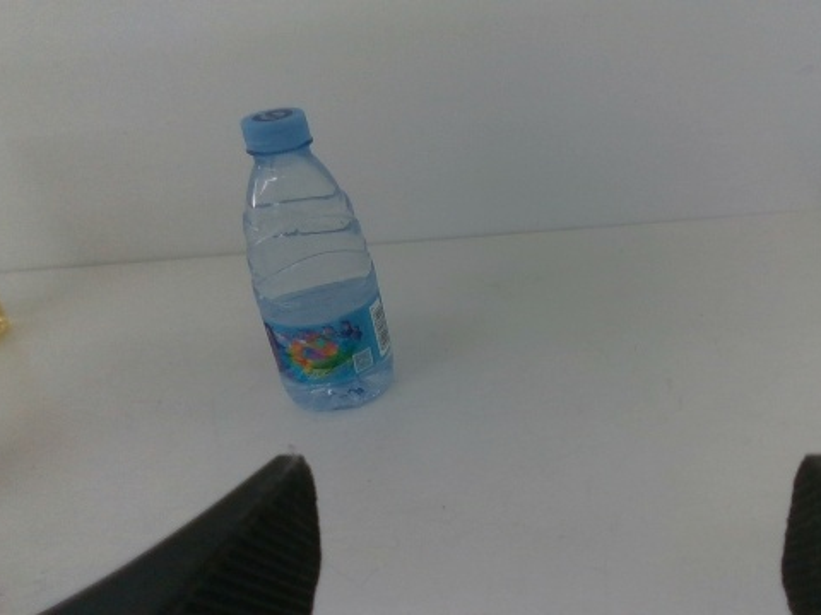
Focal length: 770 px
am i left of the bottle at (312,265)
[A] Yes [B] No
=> B
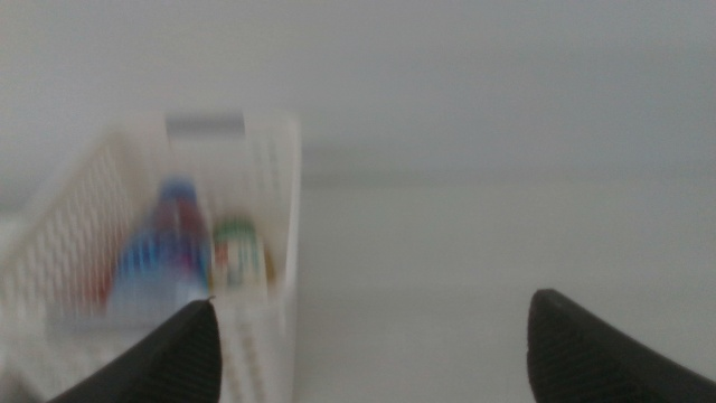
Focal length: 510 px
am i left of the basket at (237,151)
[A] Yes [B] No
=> B
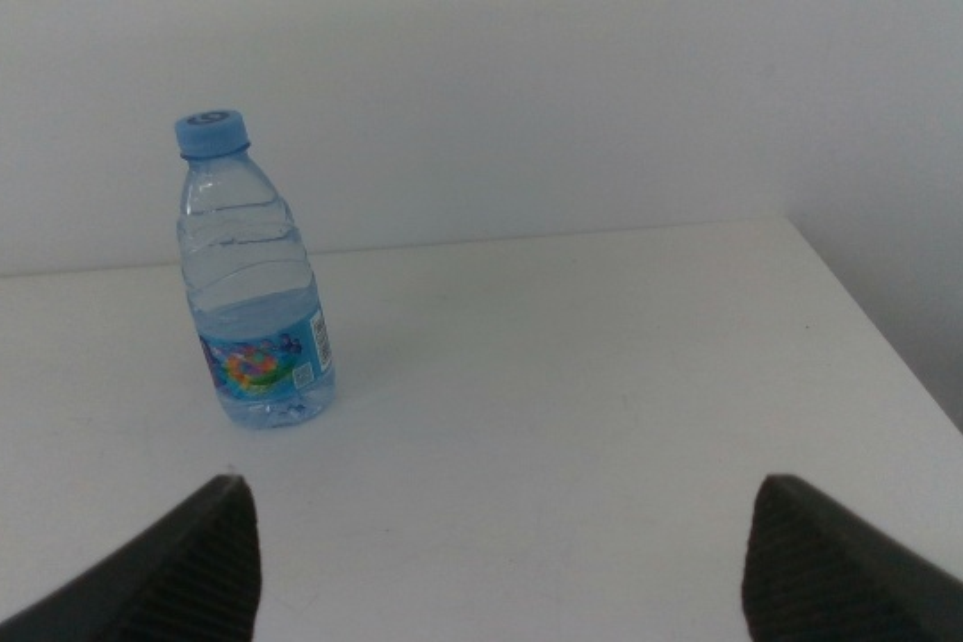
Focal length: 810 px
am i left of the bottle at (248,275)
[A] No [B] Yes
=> A
